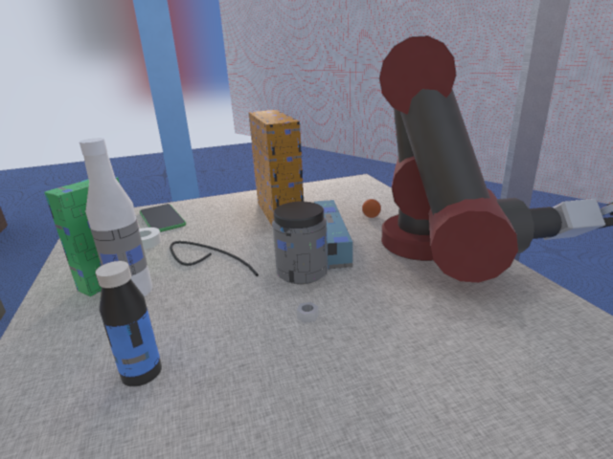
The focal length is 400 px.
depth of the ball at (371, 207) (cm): 80.3
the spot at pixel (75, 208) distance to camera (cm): 55.6
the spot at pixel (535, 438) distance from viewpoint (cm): 35.4
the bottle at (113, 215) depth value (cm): 53.2
